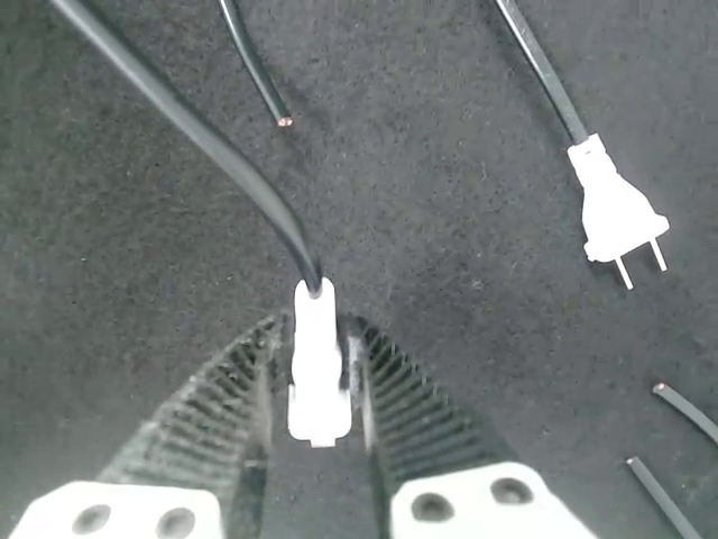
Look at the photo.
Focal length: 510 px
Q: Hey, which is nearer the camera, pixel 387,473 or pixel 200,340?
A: pixel 387,473
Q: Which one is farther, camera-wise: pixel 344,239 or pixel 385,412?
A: pixel 344,239
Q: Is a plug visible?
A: Yes.
